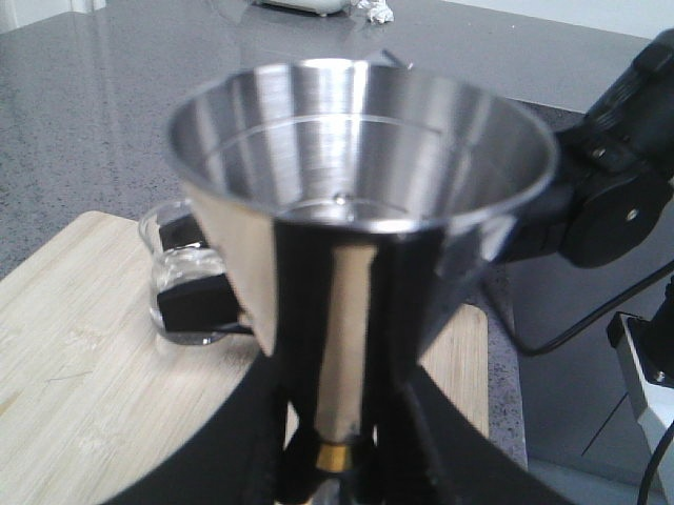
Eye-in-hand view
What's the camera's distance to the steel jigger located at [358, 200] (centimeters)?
11.1 cm

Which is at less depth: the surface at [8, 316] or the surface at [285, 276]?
the surface at [285, 276]

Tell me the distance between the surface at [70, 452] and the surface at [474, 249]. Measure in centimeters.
22.8 cm

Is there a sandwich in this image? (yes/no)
no

